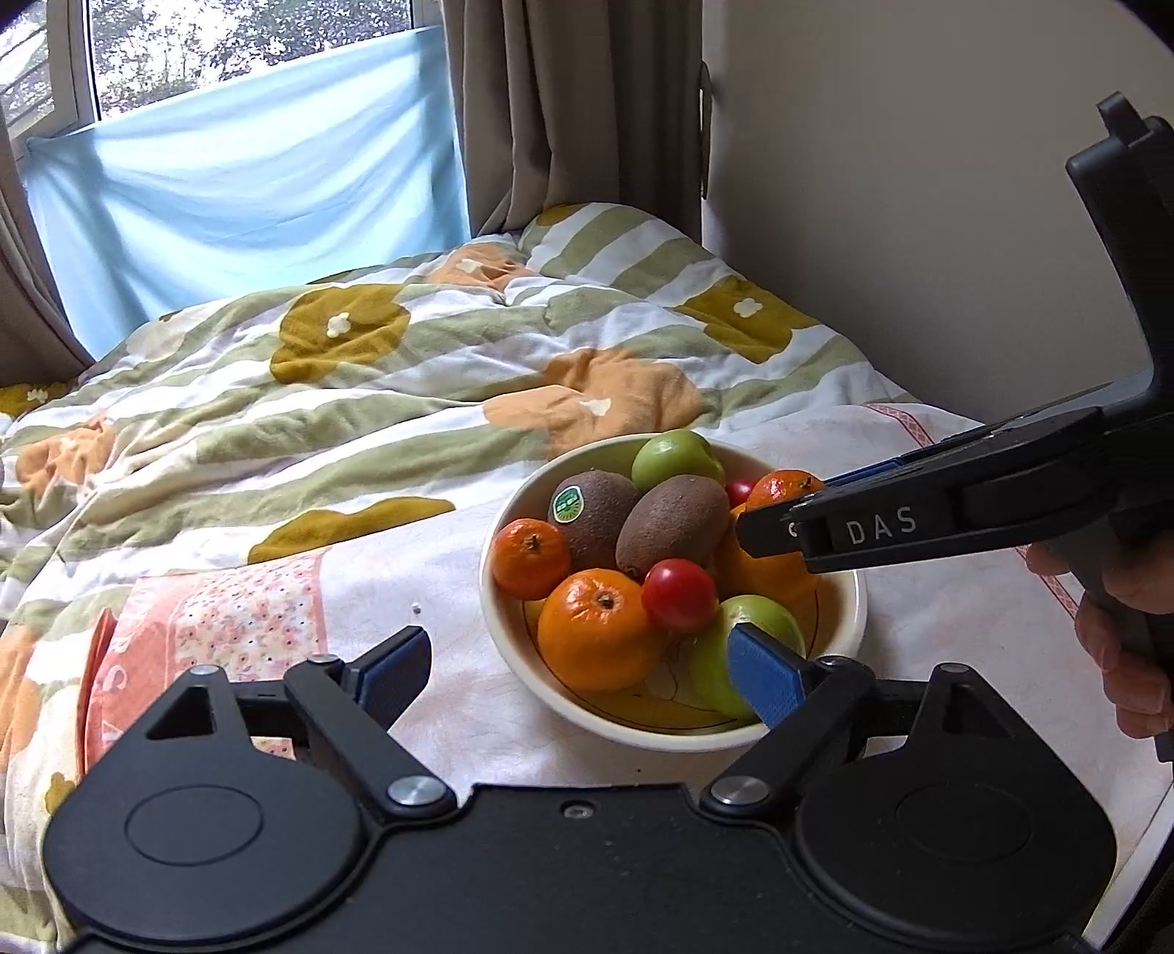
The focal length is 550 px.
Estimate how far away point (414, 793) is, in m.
0.06
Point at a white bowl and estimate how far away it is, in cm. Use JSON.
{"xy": [658, 713], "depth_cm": 24.0}
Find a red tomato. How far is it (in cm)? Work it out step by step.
Location: (679, 594)
Endpoints: (641, 595), (716, 595)
Size in pixels = 716 - 641 = 75 px
Physical size: about 3.2 cm
Distance from the camera = focal length * physical size / size in pixels = 550 * 3.2 / 75 = 23.5 cm
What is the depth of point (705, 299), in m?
0.91
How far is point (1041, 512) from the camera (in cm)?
7.6
